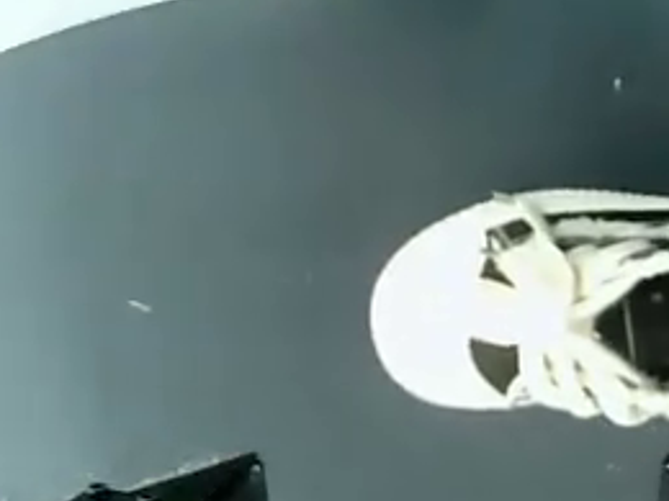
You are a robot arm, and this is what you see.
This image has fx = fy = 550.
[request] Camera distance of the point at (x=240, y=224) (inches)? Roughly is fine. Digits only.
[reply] 12
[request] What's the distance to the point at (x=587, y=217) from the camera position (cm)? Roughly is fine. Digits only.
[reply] 23
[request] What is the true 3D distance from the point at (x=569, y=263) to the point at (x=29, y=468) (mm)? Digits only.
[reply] 433
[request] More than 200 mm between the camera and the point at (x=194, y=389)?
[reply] Yes
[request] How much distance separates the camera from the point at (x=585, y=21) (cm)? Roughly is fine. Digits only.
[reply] 24
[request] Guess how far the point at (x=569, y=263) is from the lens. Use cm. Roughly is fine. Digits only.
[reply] 19
